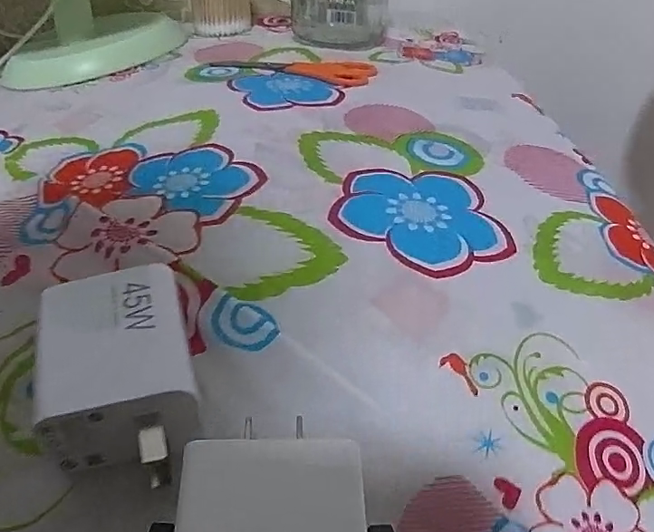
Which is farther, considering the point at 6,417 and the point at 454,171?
the point at 454,171

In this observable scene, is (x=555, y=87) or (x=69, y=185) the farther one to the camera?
(x=555, y=87)

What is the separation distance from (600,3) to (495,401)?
599 millimetres

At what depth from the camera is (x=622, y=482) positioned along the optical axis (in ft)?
0.473

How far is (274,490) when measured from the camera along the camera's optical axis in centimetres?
10.3

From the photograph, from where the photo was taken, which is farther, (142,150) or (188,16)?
(188,16)

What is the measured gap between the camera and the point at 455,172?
28.1 cm

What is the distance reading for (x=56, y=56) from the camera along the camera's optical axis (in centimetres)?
40.9

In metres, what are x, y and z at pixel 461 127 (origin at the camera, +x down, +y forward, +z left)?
(-0.087, 0.329, -0.082)

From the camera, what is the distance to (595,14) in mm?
565

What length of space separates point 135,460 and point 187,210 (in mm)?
129

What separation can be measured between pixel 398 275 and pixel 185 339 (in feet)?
0.303

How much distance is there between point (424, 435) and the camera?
0.510 feet

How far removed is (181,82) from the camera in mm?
384

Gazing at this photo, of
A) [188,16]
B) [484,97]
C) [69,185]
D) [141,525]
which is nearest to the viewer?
[141,525]

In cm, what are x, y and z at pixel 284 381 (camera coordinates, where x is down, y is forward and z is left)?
(3.5, 16.9, 1.3)

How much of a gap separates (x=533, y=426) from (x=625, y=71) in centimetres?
62.8

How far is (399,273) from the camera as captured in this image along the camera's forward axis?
213mm

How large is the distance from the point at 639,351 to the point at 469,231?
0.088 m

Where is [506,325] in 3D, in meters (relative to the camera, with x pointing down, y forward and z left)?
(0.019, 0.194, -0.065)

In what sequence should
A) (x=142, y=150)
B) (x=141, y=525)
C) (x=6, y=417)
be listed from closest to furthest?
(x=141, y=525), (x=6, y=417), (x=142, y=150)

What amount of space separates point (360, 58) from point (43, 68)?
0.845ft

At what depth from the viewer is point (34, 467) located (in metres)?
0.140
